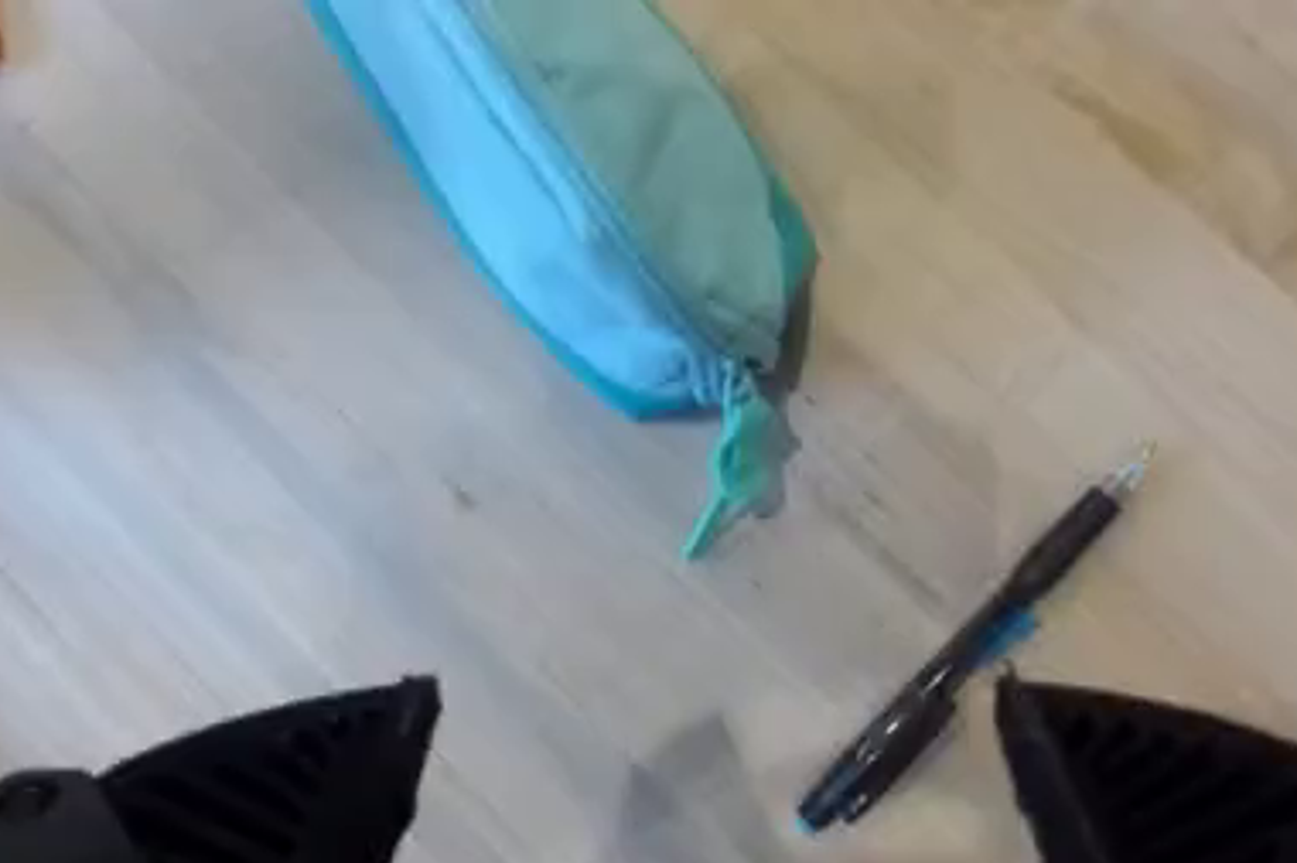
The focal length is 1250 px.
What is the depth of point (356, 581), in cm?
39.6
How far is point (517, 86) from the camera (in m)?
0.295
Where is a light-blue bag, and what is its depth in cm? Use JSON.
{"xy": [575, 141], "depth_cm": 29.3}
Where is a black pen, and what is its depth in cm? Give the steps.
Pixel: (902, 731)
Endpoints: (809, 833), (1149, 464)
Size in the image = sqrt((1149 - 809)^2 + (833 - 464)^2) = 502 px
Real size: about 14.5 cm
Distance from the camera = focal length * real size / size in the image = 1250 * 14.5 / 502 = 36.1 cm
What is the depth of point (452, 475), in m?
0.393
